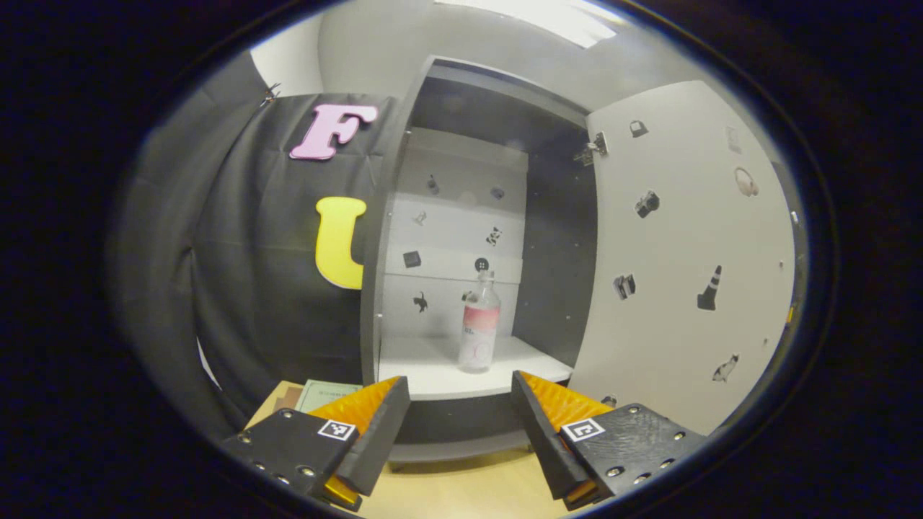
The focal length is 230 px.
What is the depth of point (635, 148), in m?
0.261
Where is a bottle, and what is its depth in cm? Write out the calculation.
Position in the image: (479, 326)
Endpoints: (463, 319), (498, 323)
Apparent span = √((498 − 463)² + (323 − 319)²) = 35 px
True span ≈ 6.1 cm
Distance = focal length × true span / apparent span = 230 × 6.1 / 35 = 40.1 cm
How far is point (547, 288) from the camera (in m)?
0.517
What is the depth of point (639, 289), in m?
0.271
